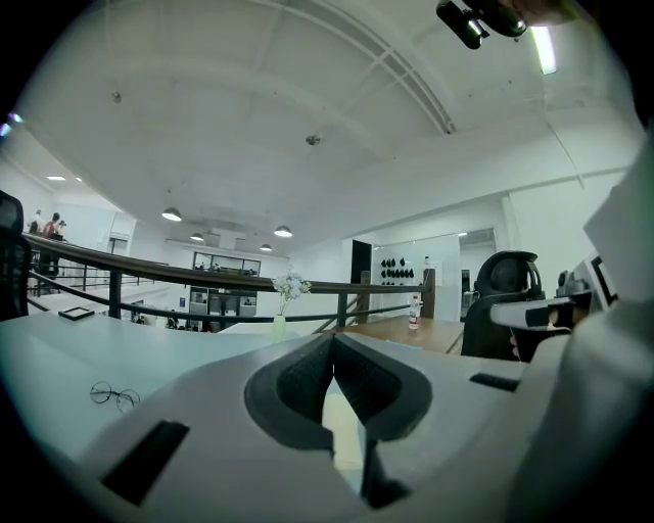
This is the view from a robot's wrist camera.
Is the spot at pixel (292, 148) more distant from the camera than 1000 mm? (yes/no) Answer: yes
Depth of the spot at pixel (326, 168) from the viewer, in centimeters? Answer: 302.7
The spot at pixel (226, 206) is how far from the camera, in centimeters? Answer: 406.2
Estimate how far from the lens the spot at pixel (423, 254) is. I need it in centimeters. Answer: 377.8
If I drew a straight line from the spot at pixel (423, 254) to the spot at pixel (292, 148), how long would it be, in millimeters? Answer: 4010
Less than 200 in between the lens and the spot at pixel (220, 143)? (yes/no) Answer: yes
